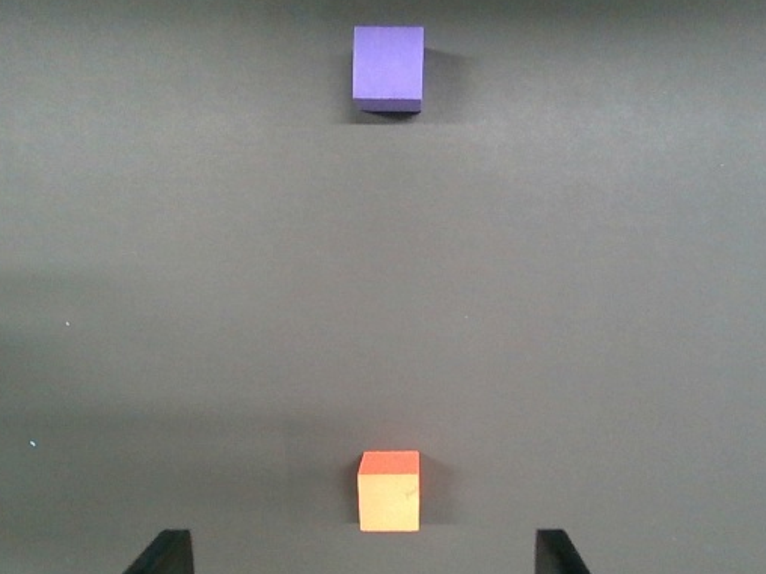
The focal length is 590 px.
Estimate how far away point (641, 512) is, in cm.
63.9
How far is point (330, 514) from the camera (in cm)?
66.0
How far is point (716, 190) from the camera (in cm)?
57.0
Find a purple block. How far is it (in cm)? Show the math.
Position in the image: (389, 51)
Edges: (353, 68), (422, 70)
Apparent size = sqrt((422 - 353)^2 + (70 - 68)^2) = 69 px
Actual size ≈ 6.2 cm
Distance from the camera = focal length * actual size / apparent size = 590 * 6.2 / 69 = 53.0 cm
